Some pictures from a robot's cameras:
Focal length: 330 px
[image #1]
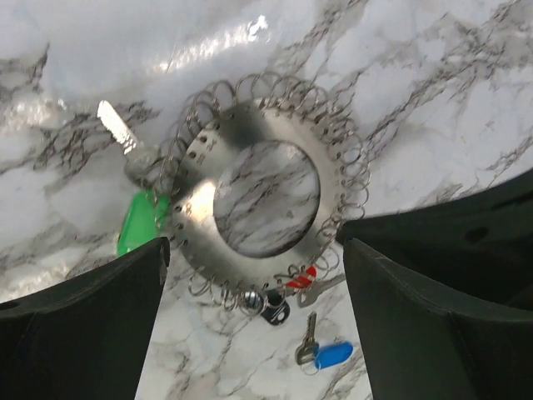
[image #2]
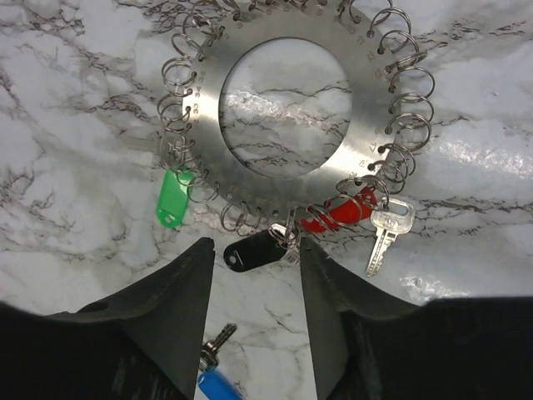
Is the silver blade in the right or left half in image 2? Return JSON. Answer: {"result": "right"}
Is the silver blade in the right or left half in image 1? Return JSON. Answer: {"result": "left"}
